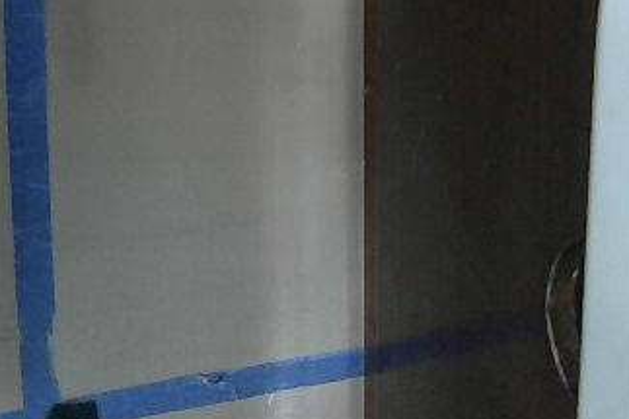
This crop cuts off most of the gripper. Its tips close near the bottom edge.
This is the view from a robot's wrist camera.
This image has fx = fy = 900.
sideways move to the shut drawer at column 499, row 51: 3.2 centimetres to the right
Gripper-view vertical move to the shut drawer at column 499, row 51: up
forward distance from the fingertips along the tool axis to the shut drawer at column 499, row 51: 4.5 centimetres
